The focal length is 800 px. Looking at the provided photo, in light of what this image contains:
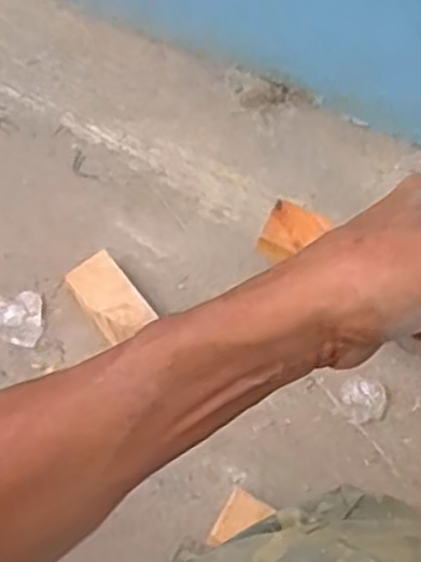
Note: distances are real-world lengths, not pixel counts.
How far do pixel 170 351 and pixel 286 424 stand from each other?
56.2 cm

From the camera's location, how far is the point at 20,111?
1040mm

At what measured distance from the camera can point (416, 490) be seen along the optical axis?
833 millimetres

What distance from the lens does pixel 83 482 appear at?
344 millimetres

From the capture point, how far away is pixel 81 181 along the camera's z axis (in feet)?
3.28

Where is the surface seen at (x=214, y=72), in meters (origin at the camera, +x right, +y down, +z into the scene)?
(0.006, -0.276, 1.057)

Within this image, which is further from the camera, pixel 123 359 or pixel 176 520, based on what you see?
pixel 176 520

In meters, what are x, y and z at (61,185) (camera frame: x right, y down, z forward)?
(-0.182, -0.117, 0.992)

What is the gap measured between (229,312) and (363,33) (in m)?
0.75

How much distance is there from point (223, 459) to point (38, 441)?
0.53 meters

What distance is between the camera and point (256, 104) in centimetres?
103.9

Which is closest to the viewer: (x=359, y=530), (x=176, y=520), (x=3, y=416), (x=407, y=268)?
(x=407, y=268)

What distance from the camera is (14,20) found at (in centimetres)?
111.0

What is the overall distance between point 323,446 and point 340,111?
43.5 cm

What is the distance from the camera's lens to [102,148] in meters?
1.02

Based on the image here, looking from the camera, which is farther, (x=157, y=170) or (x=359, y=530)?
(x=157, y=170)

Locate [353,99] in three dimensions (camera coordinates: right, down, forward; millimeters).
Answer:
(185, -235, 1026)

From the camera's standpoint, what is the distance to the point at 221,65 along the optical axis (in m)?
1.06

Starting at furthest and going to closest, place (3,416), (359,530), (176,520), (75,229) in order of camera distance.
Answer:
(75,229) > (176,520) > (359,530) > (3,416)

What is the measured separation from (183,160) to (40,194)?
180 mm

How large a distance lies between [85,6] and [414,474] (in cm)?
75.6

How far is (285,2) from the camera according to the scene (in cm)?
98.3

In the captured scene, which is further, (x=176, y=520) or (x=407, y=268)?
(x=176, y=520)
